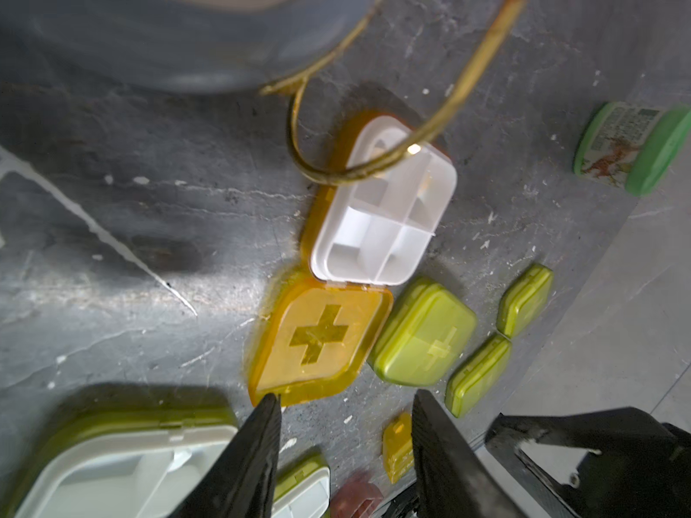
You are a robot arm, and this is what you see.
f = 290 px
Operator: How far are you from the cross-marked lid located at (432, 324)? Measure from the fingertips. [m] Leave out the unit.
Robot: 0.108
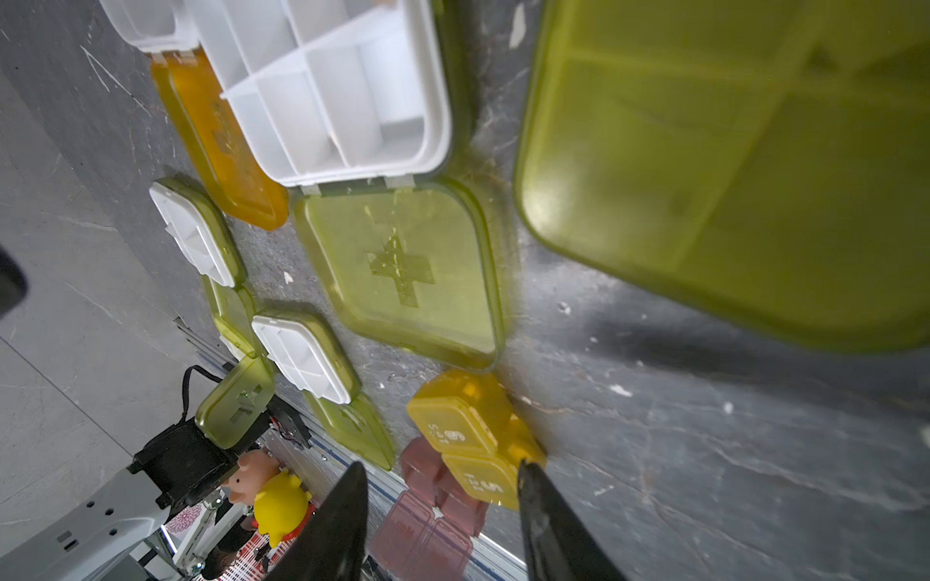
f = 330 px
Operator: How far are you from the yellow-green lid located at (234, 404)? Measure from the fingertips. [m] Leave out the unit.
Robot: 0.287
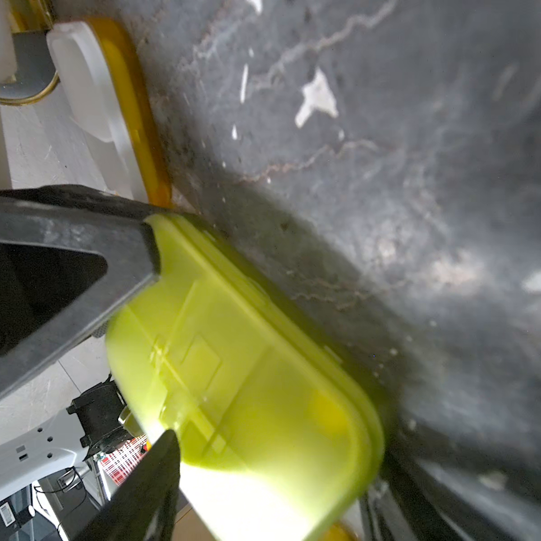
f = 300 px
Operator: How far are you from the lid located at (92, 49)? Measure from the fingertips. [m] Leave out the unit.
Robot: 0.138
